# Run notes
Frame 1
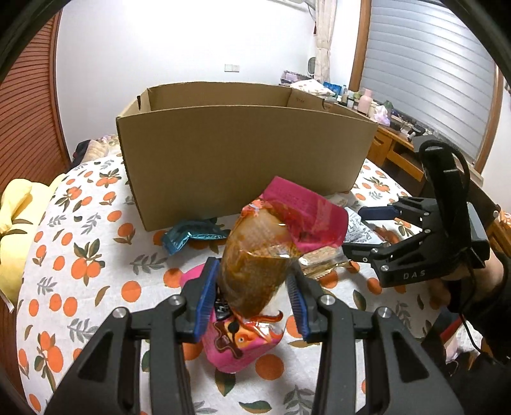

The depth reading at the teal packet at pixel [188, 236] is 6 in.
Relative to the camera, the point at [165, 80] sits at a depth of 58 in.
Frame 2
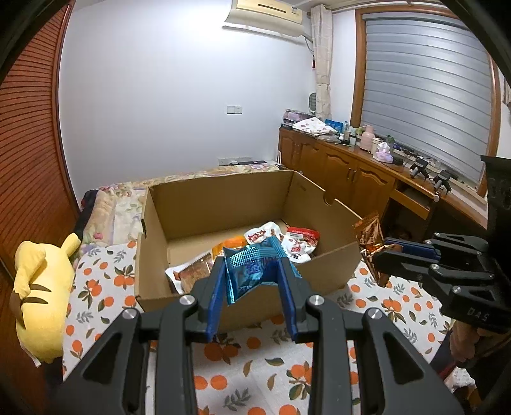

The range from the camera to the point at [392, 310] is 10 in.
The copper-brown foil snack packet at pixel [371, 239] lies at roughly 5 in from the camera.
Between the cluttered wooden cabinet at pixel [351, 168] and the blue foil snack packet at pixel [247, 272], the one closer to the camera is the blue foil snack packet.
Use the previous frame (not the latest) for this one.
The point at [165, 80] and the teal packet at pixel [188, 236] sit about 80 in from each other.
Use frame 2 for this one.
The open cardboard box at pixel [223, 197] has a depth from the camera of 15 in.
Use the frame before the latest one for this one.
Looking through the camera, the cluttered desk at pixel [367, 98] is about 52 in away.
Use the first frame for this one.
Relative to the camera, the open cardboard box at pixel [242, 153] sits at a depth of 7 in.
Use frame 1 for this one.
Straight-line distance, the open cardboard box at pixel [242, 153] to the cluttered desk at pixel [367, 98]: 71 in.
